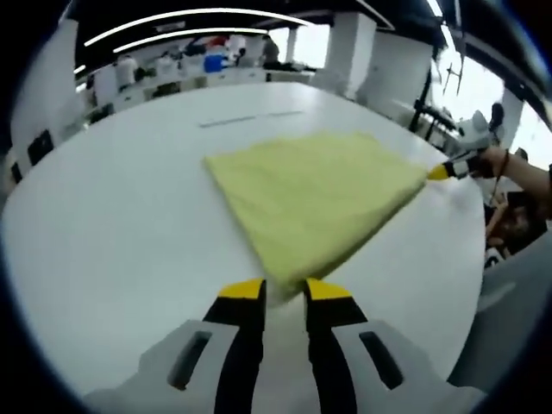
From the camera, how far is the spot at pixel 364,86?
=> Looks like 340.3 cm.
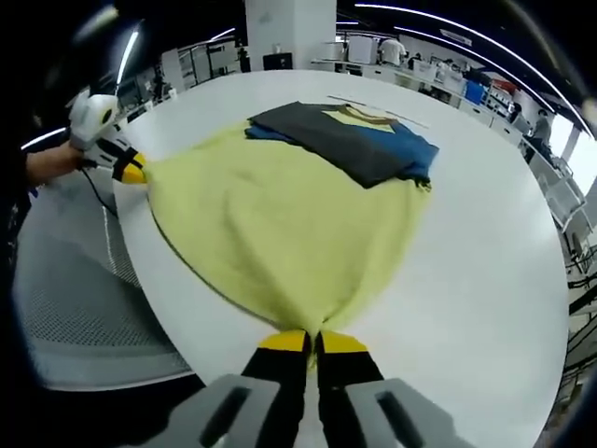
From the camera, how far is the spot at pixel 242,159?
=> Looks like 24.7 cm.
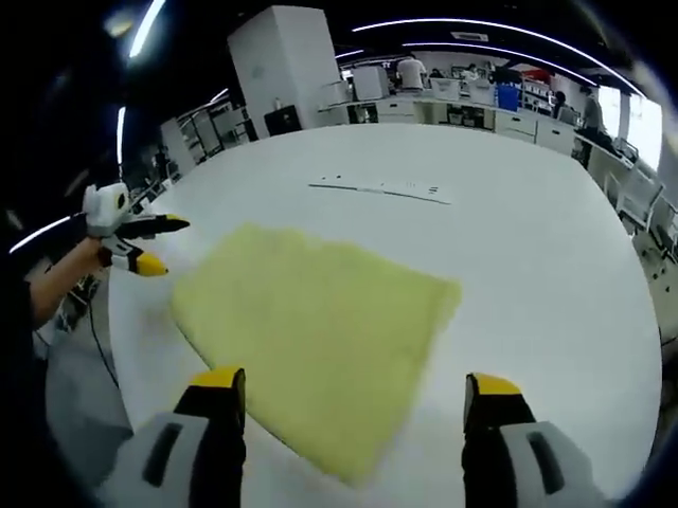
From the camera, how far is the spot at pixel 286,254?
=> Looks like 29.3 cm.
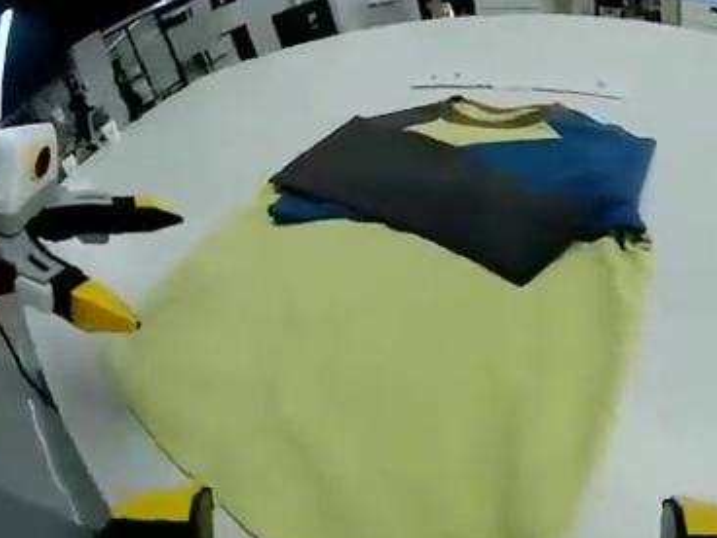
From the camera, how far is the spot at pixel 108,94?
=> Looks like 478.3 cm.
